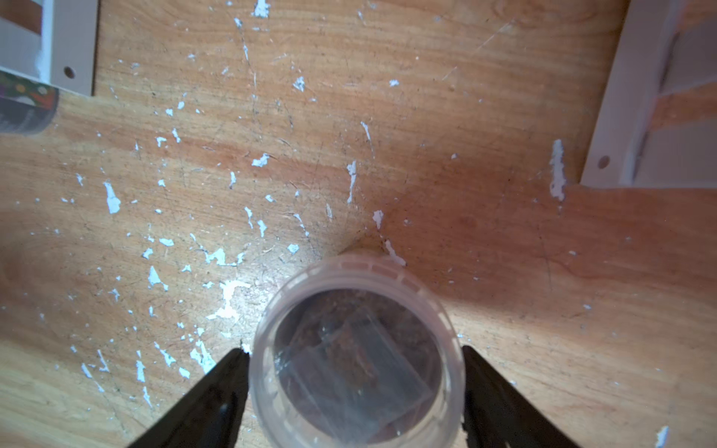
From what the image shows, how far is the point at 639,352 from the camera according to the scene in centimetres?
12.8

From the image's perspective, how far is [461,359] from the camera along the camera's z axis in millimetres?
78

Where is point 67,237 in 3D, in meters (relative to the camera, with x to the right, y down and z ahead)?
(-0.187, 0.012, 0.165)

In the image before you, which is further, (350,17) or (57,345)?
(57,345)

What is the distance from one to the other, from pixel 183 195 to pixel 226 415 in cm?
11.8

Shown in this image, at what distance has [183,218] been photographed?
6.04 inches

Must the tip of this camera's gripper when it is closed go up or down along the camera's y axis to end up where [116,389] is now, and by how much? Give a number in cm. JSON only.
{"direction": "down", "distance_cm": 5.8}

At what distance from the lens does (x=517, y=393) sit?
0.228 ft

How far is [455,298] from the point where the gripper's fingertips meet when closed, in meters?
0.071

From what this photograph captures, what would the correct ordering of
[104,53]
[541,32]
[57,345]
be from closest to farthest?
[541,32] → [104,53] → [57,345]

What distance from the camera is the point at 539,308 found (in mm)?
132

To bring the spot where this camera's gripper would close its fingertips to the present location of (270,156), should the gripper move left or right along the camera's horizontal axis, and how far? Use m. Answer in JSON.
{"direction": "left", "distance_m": 0.046}

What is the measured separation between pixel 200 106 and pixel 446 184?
0.145m

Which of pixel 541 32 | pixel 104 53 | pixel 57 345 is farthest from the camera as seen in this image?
pixel 57 345

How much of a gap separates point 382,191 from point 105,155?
174 mm

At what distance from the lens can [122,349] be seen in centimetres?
16.7

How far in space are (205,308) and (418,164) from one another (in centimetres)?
15.1

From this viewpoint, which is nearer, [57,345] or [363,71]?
[363,71]

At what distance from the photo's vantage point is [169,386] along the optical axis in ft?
0.542

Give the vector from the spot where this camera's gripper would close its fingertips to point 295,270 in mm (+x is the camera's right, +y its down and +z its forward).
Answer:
(-33, -22, 52)

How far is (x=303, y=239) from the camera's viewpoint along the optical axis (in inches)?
5.70

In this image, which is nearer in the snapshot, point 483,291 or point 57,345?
point 483,291

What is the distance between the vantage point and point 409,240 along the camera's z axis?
137 mm

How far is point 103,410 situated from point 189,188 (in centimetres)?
16.1

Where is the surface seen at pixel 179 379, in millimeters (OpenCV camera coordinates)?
(-112, 98, 164)

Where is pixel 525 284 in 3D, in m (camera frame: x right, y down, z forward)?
(0.092, 0.032, 0.132)

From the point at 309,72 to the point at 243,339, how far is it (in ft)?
0.499
